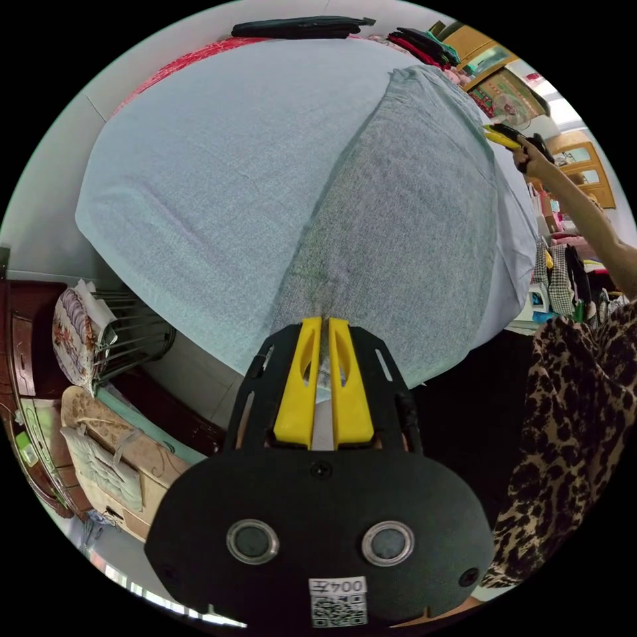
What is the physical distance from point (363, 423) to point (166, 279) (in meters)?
0.218

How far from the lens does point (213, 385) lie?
3.278 feet

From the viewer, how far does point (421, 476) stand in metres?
0.042

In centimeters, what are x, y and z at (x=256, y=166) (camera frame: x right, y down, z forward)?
(-7.3, -18.0, 15.9)

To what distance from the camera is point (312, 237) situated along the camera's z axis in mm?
170

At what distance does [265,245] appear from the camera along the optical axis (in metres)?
0.172

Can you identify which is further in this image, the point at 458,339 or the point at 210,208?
the point at 458,339

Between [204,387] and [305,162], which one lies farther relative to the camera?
[204,387]

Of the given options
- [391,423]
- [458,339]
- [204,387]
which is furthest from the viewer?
[204,387]

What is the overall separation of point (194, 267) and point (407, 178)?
284mm

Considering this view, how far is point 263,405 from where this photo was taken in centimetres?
6.9

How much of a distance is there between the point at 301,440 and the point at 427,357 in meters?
0.216

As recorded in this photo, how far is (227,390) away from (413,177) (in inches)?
48.70

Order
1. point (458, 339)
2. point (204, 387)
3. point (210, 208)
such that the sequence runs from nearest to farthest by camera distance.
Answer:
point (210, 208) → point (458, 339) → point (204, 387)

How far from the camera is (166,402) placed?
0.879 m

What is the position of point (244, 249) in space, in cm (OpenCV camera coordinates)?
(-7.6, -7.5, 16.9)

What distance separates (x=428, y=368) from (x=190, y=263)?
0.314 m

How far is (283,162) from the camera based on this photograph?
0.165 meters

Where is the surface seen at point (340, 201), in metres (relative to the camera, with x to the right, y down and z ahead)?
(0.019, -0.127, 0.168)

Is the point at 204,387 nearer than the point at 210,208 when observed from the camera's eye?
No

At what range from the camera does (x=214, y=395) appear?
1.004 meters

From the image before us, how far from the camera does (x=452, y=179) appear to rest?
207 millimetres

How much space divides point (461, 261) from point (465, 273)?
0.018 meters
